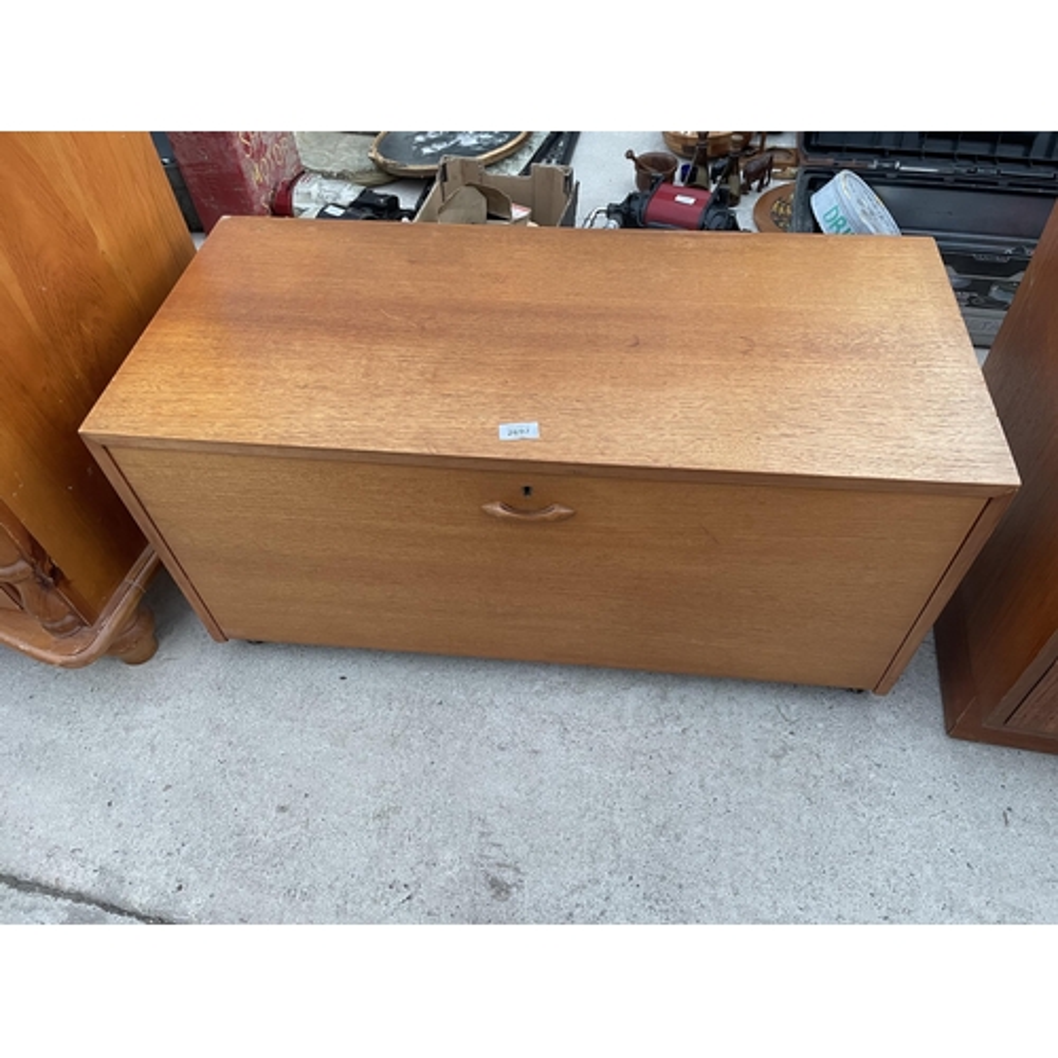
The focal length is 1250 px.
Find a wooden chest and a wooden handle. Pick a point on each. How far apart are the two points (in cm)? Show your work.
Wooden chest: pixel (566, 447), depth ~ 126.2 cm
Wooden handle: pixel (527, 515), depth ~ 131.7 cm
Difference across the image ~ 7.8 cm
Depth difference = 131.7 - 126.2 = 5.5 cm
Straight-line distance = sqrt(difference across the image**2 + depth difference**2) = sqrt(7.8**2 + 5.5**2) = 9.5 cm
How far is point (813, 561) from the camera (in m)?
1.330
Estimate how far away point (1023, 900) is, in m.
1.396
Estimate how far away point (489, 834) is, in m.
1.464
